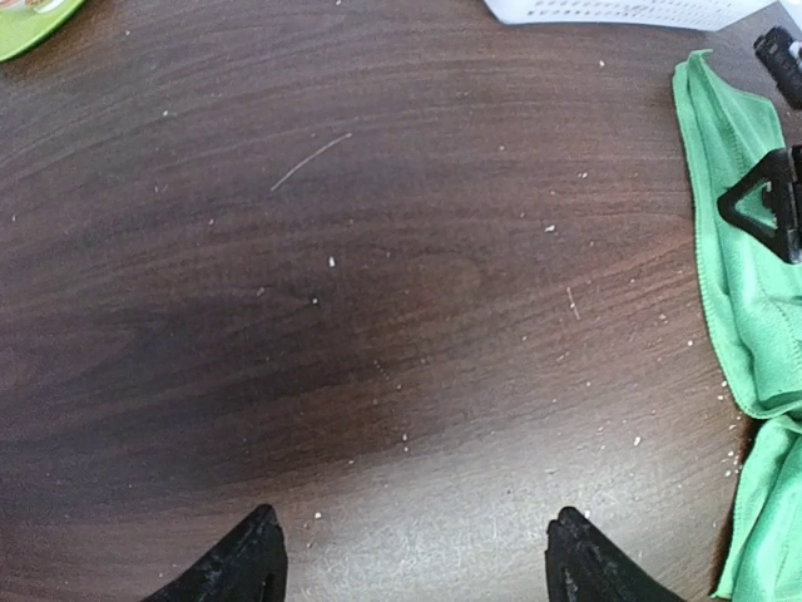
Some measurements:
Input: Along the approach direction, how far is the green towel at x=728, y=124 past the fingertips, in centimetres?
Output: 24.5cm
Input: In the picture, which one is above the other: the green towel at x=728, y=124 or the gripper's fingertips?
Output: the green towel at x=728, y=124
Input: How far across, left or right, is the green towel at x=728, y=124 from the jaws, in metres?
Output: right by 0.265m
